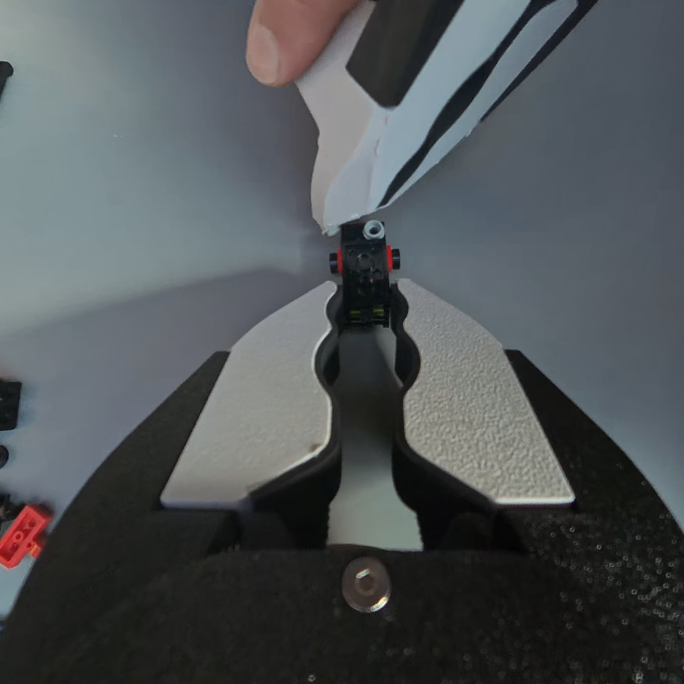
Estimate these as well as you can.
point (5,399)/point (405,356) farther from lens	point (5,399)
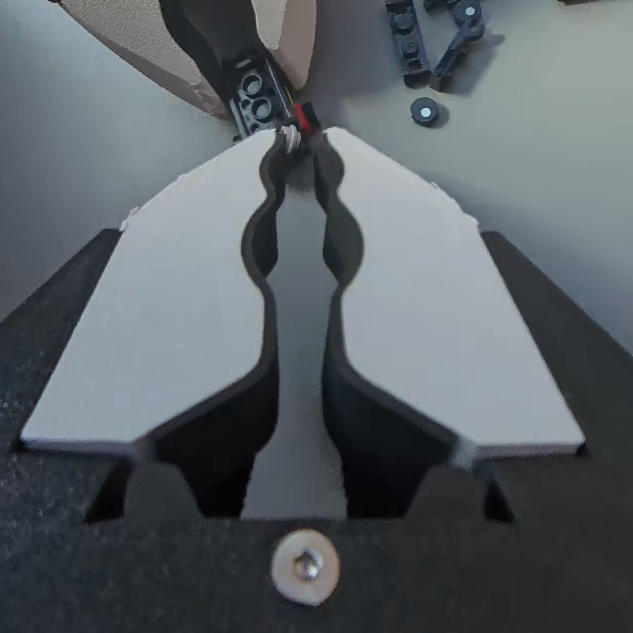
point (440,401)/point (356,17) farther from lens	point (356,17)
